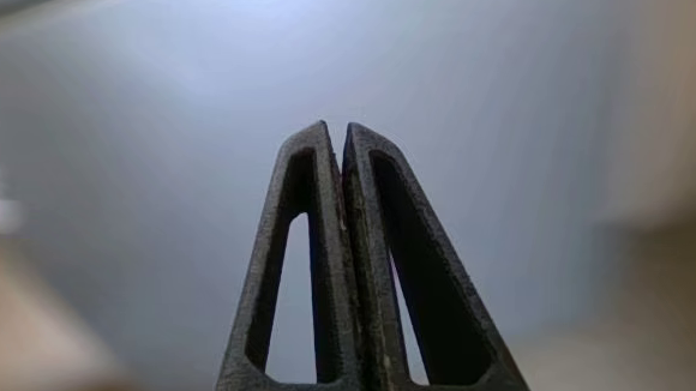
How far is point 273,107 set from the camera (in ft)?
1.926

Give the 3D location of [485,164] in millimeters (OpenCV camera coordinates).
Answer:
(121, -29, 714)

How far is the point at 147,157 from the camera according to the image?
59.2cm

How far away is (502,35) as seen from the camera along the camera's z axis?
59.8 cm

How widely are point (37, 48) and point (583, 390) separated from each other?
2.808ft

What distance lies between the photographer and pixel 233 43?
0.533m

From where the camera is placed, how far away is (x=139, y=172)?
0.601 meters

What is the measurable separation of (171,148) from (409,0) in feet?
0.696

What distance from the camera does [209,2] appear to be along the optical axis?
1.647 feet

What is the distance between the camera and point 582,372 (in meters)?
1.082

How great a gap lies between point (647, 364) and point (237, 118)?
0.745 meters

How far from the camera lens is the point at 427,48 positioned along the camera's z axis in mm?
587

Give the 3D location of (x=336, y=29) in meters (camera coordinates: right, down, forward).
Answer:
(-0.010, -0.120, 0.548)

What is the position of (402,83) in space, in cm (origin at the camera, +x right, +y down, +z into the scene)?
(4.0, -8.9, 60.8)

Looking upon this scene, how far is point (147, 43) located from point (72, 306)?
0.316 m

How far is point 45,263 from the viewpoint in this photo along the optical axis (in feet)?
2.148

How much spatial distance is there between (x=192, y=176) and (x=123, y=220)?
0.075 meters
